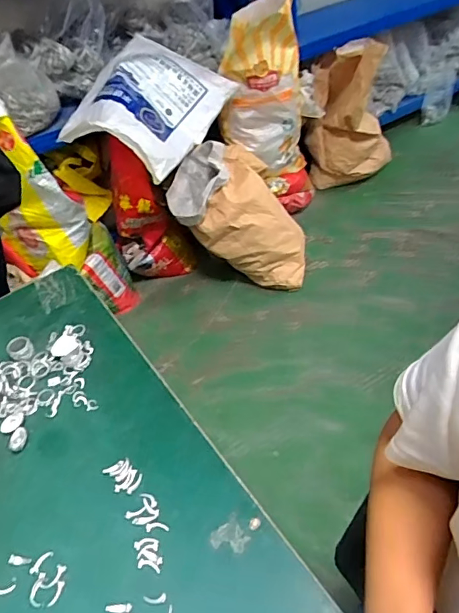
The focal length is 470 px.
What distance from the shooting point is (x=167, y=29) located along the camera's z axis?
1.827 meters

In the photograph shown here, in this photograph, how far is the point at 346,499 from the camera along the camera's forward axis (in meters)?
1.130

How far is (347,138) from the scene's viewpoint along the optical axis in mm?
1990

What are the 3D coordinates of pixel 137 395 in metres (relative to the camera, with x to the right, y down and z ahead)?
(-0.103, 0.100, 0.528)

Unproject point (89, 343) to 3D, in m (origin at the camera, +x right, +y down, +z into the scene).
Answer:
(-0.176, 0.046, 0.589)

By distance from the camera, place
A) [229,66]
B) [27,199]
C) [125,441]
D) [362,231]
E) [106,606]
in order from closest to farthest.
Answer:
1. [106,606]
2. [125,441]
3. [27,199]
4. [229,66]
5. [362,231]

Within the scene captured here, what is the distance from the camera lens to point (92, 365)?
56.4 cm

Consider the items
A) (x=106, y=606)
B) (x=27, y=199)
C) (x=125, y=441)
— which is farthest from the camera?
(x=27, y=199)

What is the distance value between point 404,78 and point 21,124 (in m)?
1.806

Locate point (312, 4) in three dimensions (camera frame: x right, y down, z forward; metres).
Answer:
(0.375, -1.363, 2.113)

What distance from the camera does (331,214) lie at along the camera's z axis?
1.990 m

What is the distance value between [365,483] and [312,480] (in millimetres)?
129

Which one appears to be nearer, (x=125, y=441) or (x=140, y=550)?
(x=140, y=550)

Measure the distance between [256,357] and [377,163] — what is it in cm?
118.2

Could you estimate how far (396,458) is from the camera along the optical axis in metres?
0.359

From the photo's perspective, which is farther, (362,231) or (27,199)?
(362,231)

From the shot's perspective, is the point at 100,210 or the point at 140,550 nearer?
the point at 140,550

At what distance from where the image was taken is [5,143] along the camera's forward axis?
4.171ft

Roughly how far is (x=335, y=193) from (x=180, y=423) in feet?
6.028

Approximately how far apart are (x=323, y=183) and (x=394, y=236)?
471mm

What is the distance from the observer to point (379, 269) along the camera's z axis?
5.603 ft

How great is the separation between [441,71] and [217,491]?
268.2 cm

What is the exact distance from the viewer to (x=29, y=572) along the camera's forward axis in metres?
0.410
